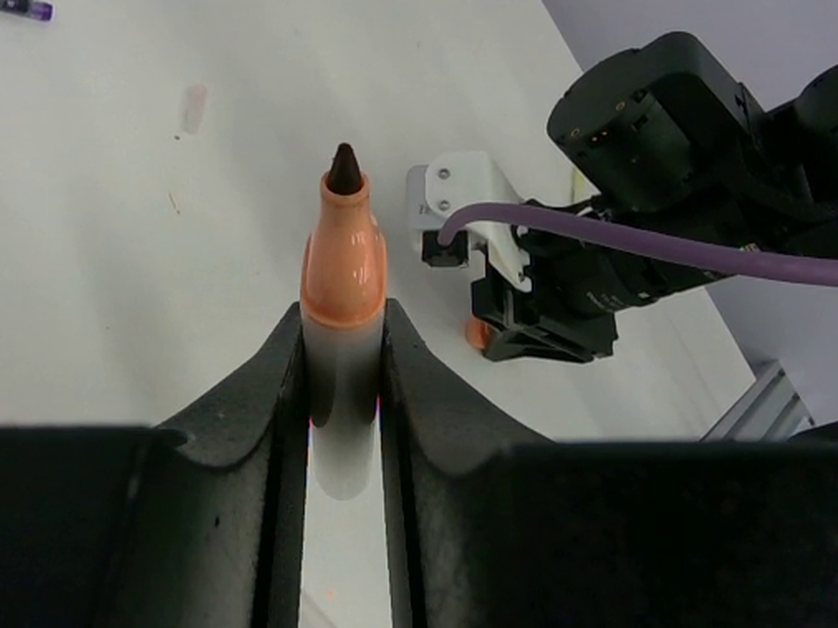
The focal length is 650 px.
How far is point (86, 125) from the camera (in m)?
0.354
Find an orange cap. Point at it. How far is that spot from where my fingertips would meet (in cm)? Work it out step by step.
Where the fingertips would meet: pixel (341, 315), depth ≈ 14.9 cm
Orange cap: pixel (345, 259), depth ≈ 9.9 cm
Ahead = object depth - fingertip depth = 9.9 - 14.9 = -5.0 cm
Right of the fingertips ≈ 0.1 cm
Down from the fingertips ≈ -1.5 cm
Total distance = sqrt(ahead^2 + right^2 + down^2) = sqrt((-5.0)^2 + 0.1^2 + (-1.5)^2) = 5.2 cm
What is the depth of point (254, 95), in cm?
43.8
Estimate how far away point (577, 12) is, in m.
0.831
